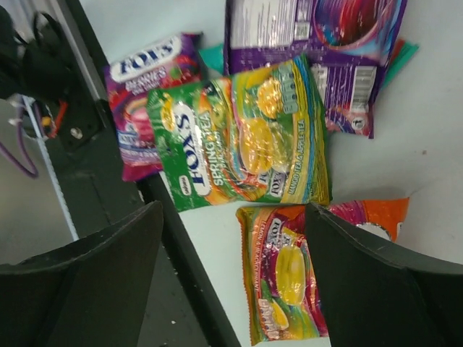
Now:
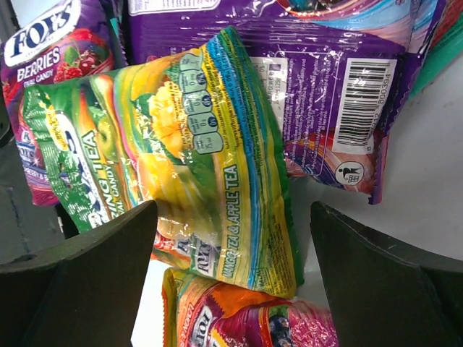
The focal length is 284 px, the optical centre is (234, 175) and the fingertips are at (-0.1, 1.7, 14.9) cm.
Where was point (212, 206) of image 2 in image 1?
[289, 144]
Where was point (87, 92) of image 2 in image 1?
[209, 89]
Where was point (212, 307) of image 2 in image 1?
[279, 217]
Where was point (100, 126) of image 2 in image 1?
[216, 107]
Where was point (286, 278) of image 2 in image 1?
[325, 190]
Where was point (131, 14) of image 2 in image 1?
[232, 48]
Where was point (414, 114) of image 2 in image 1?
[384, 97]
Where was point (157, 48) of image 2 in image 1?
[250, 64]
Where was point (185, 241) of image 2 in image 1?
[265, 174]
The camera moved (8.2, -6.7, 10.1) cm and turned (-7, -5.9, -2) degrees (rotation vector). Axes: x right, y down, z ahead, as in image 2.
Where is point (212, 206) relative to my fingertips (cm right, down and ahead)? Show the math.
Same point in image 1: (289, 144)
Lens distortion: small
Without the rotation = (289, 144) rotated by (7, 5.9, 2) degrees = (323, 109)
Parallax in x = 323 - 212 = 111 px
Pixels from centre = 323 - 234 = 89 px
Depth = (focal length * move right - pixels from centre * move ahead) / parallax = (284 * 8.2 - 89 * 10.1) / 111 = (2328.8 - 898.9) / 111 = 1429.9 / 111 = 12.9 cm
Right of the camera = (x - centre x) * depth / focal length = (212 - 234) * 12.9 / 284 = -1.0 cm
Down from the camera = (y - centre y) * depth / focal length = (206 - 175) * 12.9 / 284 = 1.4 cm
From the fingertips = (right, down, depth) - fingertips = (-1.0, 1.4, 12.9) - (-0.1, 1.7, 14.9) = (-0.9, -0.3, -2.0) cm
Between the fingers? maybe
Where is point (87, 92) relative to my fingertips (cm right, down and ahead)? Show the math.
Same point in image 1: (209, 89)
Lens distortion: small
Without the rotation = (209, 89) rotated by (7, 5.9, 2) degrees = (242, 49)
Parallax in x = 242 - 87 = 155 px
Pixels from centre = 242 - 234 = 8 px
Depth = (focal length * move right - pixels from centre * move ahead) / parallax = (284 * 8.2 - 8 * 10.1) / 155 = (2328.8 - 80.8) / 155 = 2248 / 155 = 14.5 cm
Right of the camera = (x - centre x) * depth / focal length = (87 - 234) * 14.5 / 284 = -7.5 cm
Down from the camera = (y - centre y) * depth / focal length = (92 - 175) * 14.5 / 284 = -4.2 cm
From the fingertips = (right, down, depth) - fingertips = (-7.5, -4.2, 14.5) - (-0.1, 1.7, 14.9) = (-7.4, -5.9, -0.4) cm
Between the fingers? no
